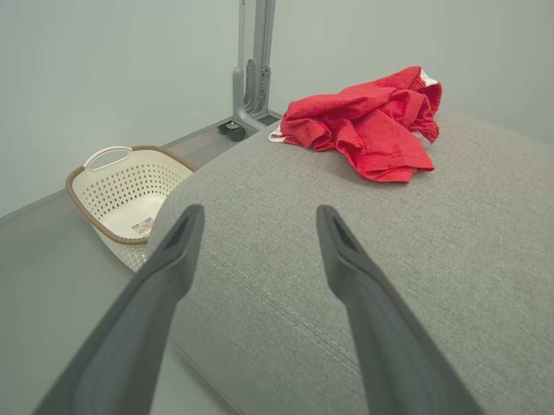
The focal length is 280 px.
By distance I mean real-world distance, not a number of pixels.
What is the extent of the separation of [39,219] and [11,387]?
32.6 centimetres

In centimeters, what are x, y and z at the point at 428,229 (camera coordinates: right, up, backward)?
(12.5, -1.9, -24.6)

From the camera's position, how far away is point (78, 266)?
477 millimetres

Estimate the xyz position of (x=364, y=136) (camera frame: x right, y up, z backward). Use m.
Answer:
(0.091, 0.074, -0.302)

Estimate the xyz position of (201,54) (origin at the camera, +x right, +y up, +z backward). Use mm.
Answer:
(-193, 397, -711)

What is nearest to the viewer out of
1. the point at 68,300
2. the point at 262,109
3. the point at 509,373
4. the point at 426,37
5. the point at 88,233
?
the point at 509,373

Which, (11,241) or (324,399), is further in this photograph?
(11,241)

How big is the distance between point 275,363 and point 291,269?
2.57 inches

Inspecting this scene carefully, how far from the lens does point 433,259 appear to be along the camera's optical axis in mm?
226

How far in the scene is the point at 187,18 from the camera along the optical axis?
633 millimetres

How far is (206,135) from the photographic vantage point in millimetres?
880

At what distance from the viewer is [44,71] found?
0.46 m

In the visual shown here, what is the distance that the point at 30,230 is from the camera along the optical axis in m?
0.51

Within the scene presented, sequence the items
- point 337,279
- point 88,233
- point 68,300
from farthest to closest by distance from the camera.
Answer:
1. point 88,233
2. point 68,300
3. point 337,279

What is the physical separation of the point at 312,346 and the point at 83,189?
0.55 metres

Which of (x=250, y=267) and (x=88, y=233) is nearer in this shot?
(x=250, y=267)

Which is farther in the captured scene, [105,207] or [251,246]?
[105,207]

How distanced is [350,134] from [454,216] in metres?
0.12

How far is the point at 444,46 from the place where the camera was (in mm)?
641

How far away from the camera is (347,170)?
0.30m

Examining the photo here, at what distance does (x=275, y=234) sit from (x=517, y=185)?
0.26m

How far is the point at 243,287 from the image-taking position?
0.693 ft

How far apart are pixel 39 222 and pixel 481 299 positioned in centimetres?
70.1
